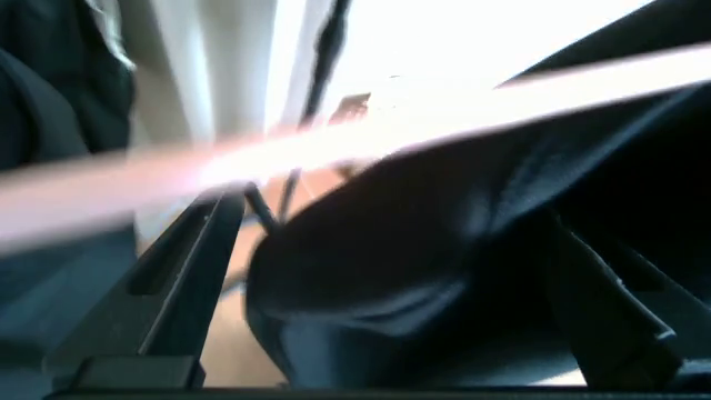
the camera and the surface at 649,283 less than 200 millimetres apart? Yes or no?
Yes.
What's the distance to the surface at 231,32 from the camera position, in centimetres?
60.9 centimetres.
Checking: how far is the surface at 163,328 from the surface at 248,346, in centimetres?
102.7 centimetres.
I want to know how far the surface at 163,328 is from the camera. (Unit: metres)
0.095 metres.
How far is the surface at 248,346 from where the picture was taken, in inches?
40.1 inches.
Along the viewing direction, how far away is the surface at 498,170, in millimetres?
98 millimetres.
